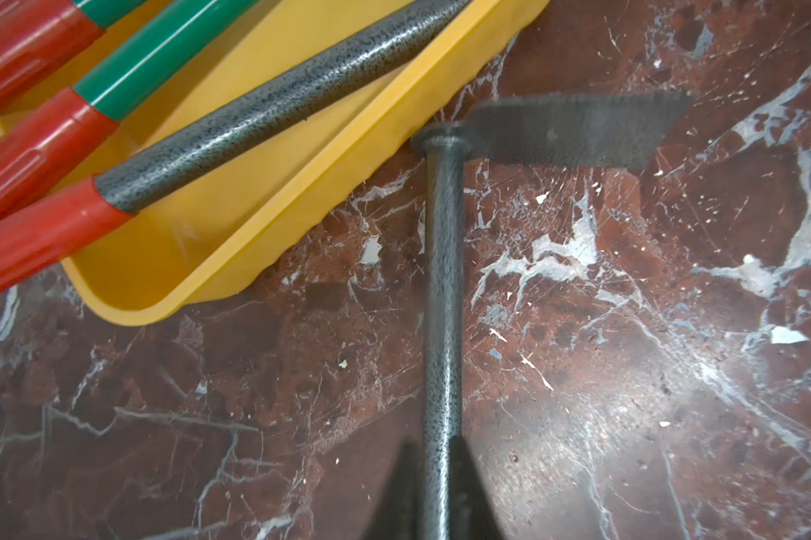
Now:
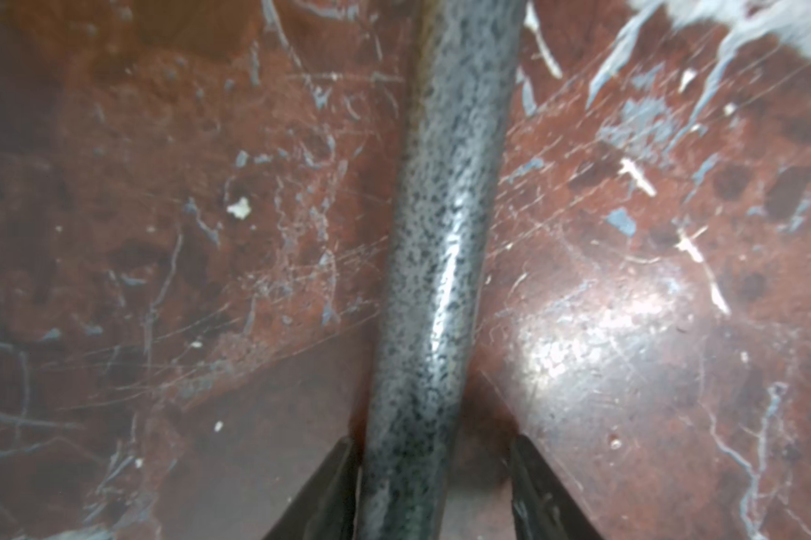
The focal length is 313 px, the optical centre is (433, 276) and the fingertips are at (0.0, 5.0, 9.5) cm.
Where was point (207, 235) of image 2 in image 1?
[331, 376]
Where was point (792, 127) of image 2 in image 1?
[558, 307]
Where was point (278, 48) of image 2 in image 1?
[354, 303]
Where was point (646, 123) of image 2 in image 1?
[496, 313]
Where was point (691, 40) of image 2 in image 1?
[507, 280]
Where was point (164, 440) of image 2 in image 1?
[315, 469]
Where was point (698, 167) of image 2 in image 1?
[522, 328]
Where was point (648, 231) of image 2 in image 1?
[507, 356]
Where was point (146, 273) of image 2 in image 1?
[308, 393]
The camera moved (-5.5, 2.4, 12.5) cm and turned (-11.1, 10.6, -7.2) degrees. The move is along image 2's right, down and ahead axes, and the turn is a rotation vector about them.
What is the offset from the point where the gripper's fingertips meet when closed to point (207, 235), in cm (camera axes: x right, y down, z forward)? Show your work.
Same point in image 1: (331, 376)
Lens distortion: small, but non-square pixels can throw off triangulation
Estimated depth ≈ 9.0 cm
Right of the camera = (x − centre x) × depth ÷ focal length = (207 − 433) × 9.0 ÷ 313 = -6.5 cm
Down from the camera = (y − centre y) × depth ÷ focal length = (235 − 276) × 9.0 ÷ 313 = -1.2 cm
From the fingertips = (right, down, depth) − fingertips = (-6.5, -1.2, 9.0) − (0.0, 5.0, 9.5) = (-6.5, -6.2, -0.5) cm
Between the fingers? no
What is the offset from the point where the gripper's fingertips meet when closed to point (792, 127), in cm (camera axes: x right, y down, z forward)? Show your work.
Same point in image 1: (558, 307)
Lens distortion: small
Without the rotation = (558, 307) rotated by (11.1, -10.6, 7.2) degrees = (494, 257)
Shift in x = 494 − 792 = -298 px
Pixels from centre = 494 − 433 = 61 px
Depth = (focal length × move right − pixels from centre × move ahead) ÷ shift = (313 × (-5.5) − 61 × 12.5) ÷ (-298) = (-1721.5 − 762.5) ÷ (-298) = -2484 ÷ (-298) = 8.3 cm
Right of the camera ≈ 9.6 cm
Down from the camera ≈ -3.7 cm
From the fingertips = (right, down, depth) − fingertips = (9.6, -3.7, 8.3) − (0.0, 5.0, 9.5) = (9.6, -8.7, -1.2) cm
Between the fingers? no
